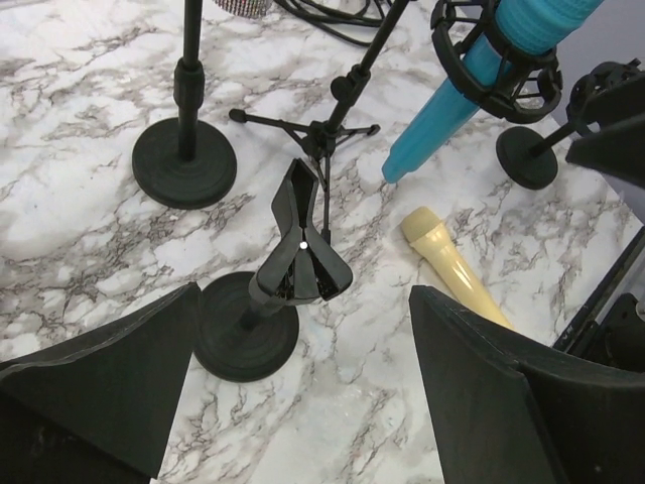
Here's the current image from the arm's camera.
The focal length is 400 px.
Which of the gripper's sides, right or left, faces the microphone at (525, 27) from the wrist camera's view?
right
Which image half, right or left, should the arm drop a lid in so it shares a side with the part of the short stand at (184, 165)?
left
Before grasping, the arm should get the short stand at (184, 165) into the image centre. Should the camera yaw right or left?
left
